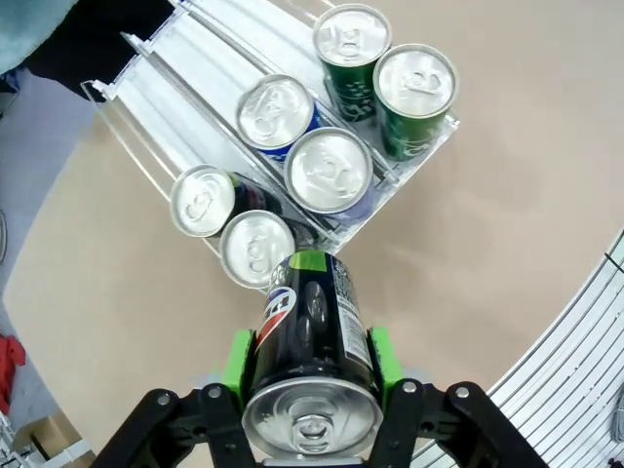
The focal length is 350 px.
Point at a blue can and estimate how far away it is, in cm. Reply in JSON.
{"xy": [278, 111], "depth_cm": 21.1}
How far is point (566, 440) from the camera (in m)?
0.401
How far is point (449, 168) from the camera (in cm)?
32.5
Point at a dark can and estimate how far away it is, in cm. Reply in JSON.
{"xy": [313, 405], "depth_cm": 10.5}
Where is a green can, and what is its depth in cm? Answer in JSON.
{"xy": [414, 78], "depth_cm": 19.4}
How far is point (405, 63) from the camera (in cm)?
19.5
